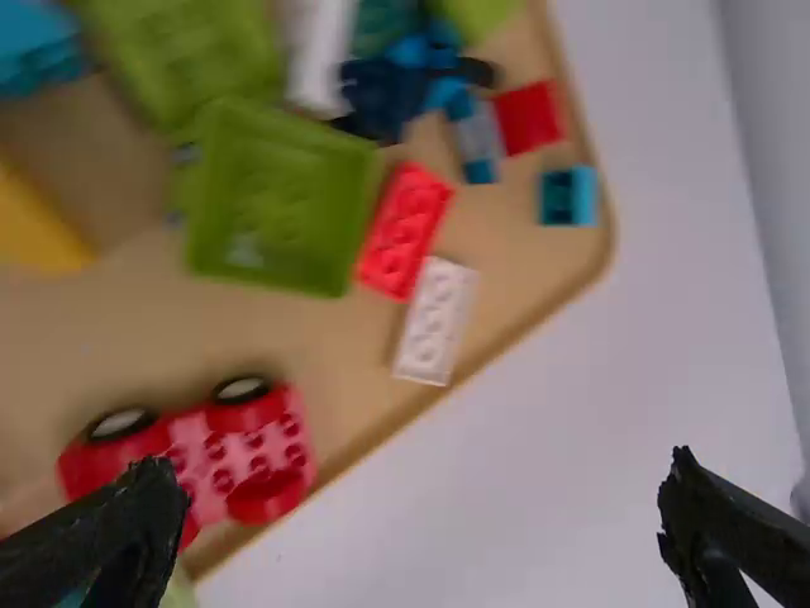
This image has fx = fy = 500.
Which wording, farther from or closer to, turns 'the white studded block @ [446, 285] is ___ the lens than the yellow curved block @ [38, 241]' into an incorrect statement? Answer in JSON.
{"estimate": "closer to"}
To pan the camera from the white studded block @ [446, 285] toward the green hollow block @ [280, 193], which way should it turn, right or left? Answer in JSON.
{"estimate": "left"}
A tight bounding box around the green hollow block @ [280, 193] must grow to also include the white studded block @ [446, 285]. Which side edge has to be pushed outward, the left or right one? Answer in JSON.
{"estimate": "right"}
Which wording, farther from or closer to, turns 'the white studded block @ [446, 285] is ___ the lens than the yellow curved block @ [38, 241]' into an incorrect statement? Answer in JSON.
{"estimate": "closer to"}
